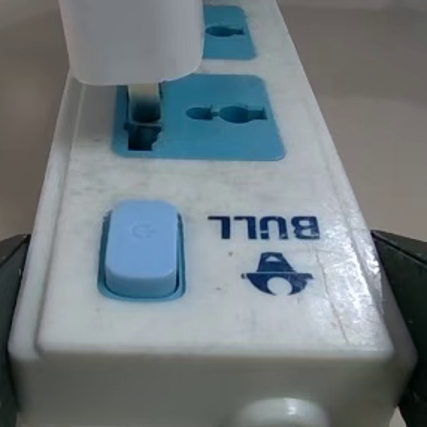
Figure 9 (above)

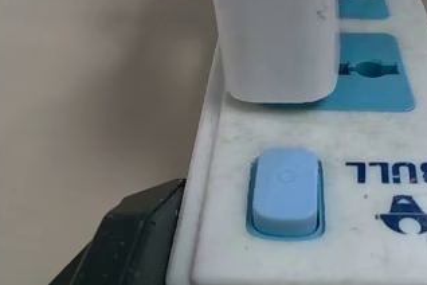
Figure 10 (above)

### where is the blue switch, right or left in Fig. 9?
Left

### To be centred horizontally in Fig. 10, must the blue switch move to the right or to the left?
Left

